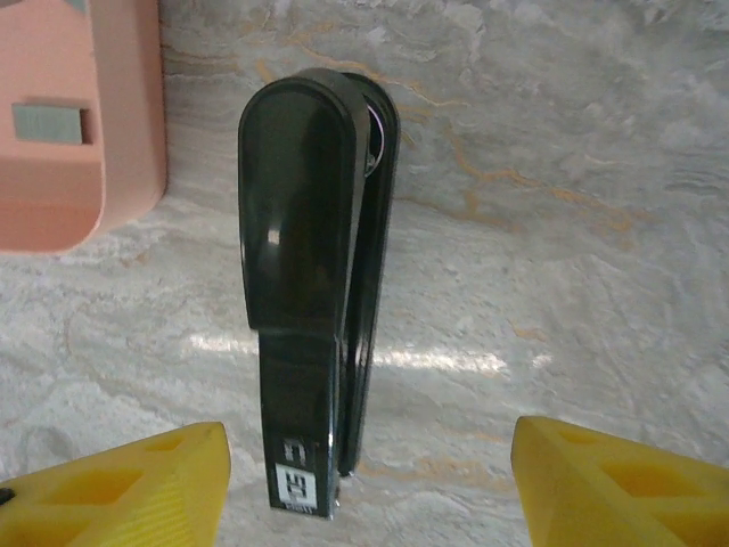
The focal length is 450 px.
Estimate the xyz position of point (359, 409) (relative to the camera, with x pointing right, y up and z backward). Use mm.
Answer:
(-3, -53, -172)

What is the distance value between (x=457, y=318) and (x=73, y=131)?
155 millimetres

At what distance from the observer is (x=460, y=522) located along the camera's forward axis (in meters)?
0.190

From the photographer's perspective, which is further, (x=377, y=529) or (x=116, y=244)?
(x=377, y=529)

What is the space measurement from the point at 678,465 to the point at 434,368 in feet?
0.349

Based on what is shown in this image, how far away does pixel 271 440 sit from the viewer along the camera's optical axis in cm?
14.1

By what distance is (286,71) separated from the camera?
150mm

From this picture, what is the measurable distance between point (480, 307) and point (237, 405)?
0.355ft

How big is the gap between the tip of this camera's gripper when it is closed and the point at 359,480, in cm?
11.1

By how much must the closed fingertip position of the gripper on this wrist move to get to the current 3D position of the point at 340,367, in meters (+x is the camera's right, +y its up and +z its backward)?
(-0.009, 0.008, -0.039)

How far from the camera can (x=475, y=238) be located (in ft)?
0.516

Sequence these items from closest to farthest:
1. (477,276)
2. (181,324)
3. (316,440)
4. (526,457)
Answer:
(526,457) → (316,440) → (477,276) → (181,324)

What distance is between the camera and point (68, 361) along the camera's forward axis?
193mm

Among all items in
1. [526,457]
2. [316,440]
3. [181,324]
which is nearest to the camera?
[526,457]

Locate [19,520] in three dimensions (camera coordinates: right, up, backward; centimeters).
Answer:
(-4.6, -3.3, -5.9)

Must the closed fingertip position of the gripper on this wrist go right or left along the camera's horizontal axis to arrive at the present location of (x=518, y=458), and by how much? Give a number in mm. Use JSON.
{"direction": "right", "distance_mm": 31}

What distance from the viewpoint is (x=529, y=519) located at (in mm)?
87

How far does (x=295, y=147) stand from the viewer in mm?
97

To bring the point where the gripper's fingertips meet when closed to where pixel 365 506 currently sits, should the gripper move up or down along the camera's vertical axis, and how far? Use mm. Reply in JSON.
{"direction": "down", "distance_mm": 66}

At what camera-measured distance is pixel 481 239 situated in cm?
15.7

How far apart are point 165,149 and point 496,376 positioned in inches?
5.88

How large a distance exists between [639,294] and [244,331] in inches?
5.81

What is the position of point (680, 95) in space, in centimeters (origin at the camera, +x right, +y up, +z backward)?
(9.8, 5.6, -13.8)

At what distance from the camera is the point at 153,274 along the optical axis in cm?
17.6

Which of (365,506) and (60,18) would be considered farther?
(365,506)

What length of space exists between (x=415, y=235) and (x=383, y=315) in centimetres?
3.3

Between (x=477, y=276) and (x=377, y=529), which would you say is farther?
(x=377, y=529)
